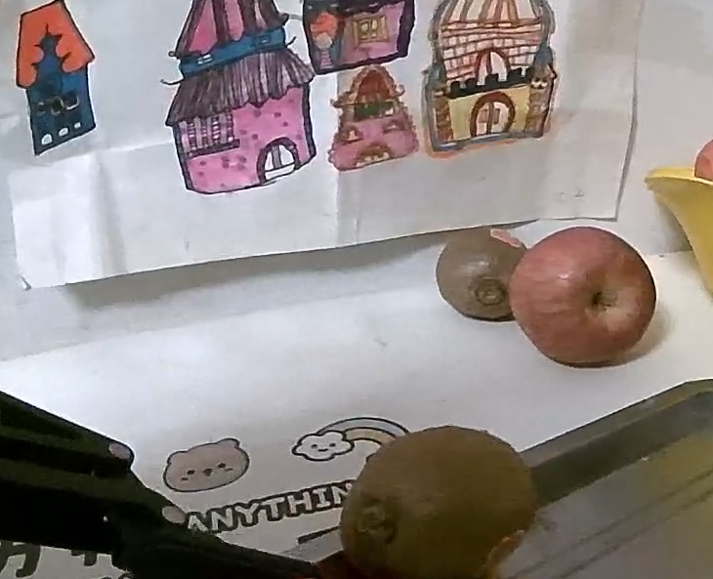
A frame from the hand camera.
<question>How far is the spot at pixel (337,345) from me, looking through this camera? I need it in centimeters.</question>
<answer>39.6 cm</answer>
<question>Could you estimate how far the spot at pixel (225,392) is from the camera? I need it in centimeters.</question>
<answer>36.5 cm</answer>
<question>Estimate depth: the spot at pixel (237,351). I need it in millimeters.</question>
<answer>399 mm</answer>
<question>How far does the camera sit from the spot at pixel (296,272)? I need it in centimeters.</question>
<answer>43.4 cm</answer>
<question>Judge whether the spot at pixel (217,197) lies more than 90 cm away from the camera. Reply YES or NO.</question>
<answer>NO</answer>
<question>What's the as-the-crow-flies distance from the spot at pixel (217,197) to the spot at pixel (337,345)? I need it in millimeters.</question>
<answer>107 mm</answer>
